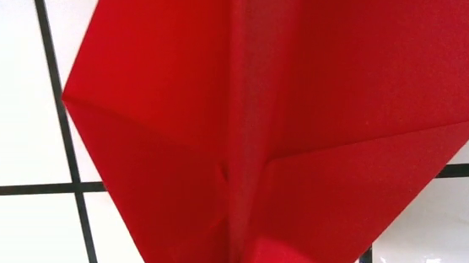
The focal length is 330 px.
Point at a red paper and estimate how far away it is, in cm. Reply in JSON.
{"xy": [264, 105], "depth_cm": 8.9}
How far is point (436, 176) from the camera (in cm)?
9.6
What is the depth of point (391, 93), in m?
0.085
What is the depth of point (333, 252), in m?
0.099
